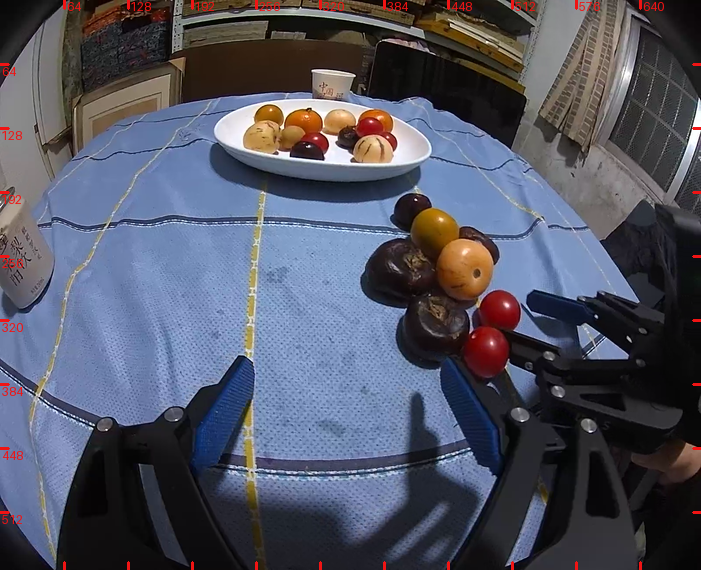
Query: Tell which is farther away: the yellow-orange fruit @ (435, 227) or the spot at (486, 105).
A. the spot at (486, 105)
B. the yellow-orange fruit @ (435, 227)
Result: A
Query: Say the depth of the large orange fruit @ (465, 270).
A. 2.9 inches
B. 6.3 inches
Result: B
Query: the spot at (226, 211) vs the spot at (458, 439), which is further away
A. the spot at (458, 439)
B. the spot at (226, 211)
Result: B
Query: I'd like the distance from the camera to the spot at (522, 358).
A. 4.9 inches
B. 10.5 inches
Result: A
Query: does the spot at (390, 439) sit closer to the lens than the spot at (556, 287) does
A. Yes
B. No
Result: A
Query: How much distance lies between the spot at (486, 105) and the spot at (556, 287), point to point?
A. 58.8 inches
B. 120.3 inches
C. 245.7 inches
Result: A
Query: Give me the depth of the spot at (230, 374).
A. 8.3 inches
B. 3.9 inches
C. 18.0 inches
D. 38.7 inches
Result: B
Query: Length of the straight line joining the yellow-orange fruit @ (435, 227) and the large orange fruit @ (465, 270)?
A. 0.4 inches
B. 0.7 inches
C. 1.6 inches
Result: C
